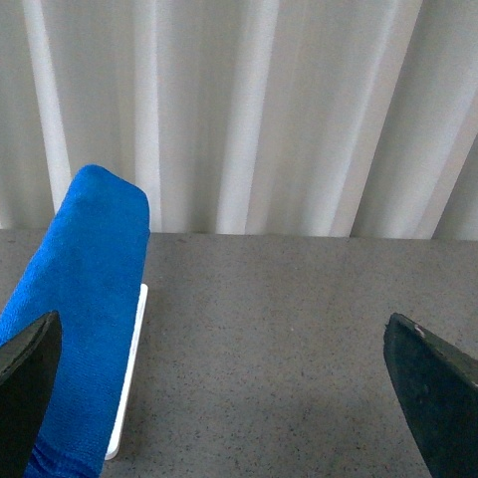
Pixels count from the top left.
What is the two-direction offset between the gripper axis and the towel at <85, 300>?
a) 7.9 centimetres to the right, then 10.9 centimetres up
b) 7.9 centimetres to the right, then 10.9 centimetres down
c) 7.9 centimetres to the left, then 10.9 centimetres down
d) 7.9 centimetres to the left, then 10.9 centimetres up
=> c
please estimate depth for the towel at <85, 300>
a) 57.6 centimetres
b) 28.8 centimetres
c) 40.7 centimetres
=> b
